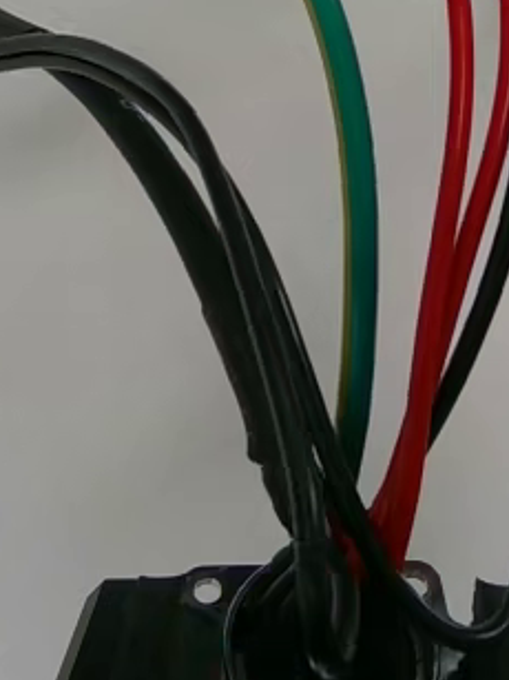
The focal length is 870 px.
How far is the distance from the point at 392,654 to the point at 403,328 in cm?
21.3

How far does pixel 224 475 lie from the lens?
28.3cm

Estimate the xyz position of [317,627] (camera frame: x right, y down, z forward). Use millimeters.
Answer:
(7, 30, 96)

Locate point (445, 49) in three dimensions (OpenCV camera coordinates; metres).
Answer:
(0.071, -0.108, 0.308)

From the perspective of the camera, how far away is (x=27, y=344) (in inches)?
10.29

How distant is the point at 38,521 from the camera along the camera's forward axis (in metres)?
0.264

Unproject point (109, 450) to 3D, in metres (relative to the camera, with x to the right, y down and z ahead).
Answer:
(-0.042, 0.032, 0.271)

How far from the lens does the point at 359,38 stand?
0.295 metres

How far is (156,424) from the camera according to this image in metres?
0.275

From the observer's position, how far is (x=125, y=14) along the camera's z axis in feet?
0.877

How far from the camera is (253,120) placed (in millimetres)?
283

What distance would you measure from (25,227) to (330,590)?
0.624 feet

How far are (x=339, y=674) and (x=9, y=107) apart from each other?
20.7 cm

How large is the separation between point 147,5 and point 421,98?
103mm

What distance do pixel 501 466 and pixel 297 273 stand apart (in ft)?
0.350

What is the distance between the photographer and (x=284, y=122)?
0.287 metres

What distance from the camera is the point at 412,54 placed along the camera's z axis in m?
0.303
